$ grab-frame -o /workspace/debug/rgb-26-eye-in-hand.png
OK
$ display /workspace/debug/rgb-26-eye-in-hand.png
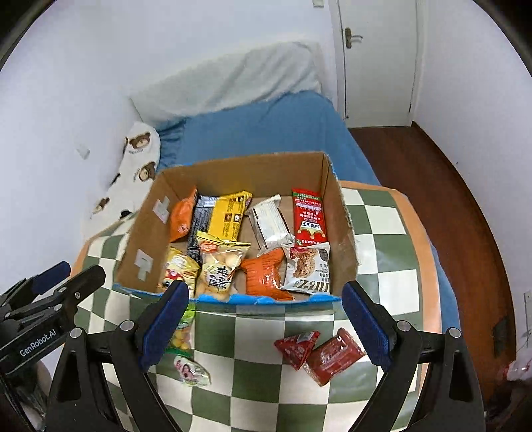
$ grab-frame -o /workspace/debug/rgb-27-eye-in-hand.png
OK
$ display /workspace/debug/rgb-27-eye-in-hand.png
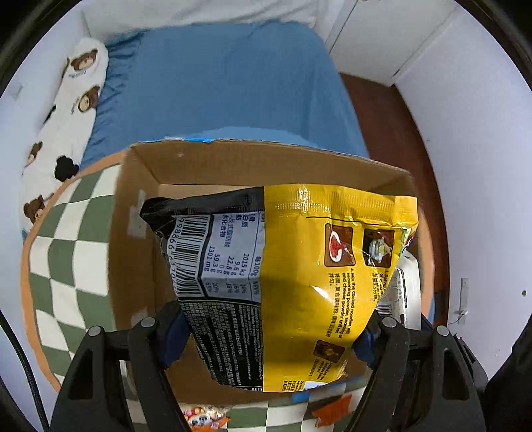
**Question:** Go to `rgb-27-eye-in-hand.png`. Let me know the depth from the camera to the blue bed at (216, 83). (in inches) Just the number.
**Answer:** 26.4

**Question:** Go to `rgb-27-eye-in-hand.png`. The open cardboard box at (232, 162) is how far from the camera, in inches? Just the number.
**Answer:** 8.0

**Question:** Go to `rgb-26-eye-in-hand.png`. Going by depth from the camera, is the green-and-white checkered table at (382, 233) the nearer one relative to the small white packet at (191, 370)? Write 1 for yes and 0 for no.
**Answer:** 0

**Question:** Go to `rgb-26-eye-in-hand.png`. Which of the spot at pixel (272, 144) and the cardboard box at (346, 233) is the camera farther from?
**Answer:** spot at pixel (272, 144)

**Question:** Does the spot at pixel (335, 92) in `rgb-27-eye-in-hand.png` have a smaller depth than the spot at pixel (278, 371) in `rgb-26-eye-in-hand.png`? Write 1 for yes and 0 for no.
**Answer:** 0

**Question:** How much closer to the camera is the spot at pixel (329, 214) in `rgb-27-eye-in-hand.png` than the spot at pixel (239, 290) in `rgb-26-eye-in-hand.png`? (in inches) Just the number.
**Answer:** 10.2

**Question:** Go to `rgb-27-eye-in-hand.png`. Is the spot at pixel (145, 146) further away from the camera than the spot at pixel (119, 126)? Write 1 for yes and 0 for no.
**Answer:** 0

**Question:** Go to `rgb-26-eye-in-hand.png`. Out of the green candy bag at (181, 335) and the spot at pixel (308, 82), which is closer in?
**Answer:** green candy bag at (181, 335)

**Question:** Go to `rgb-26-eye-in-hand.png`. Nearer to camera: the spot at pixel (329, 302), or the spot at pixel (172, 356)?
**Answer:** spot at pixel (329, 302)

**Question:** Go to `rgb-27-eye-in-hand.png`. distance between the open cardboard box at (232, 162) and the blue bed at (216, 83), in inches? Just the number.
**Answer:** 28.0

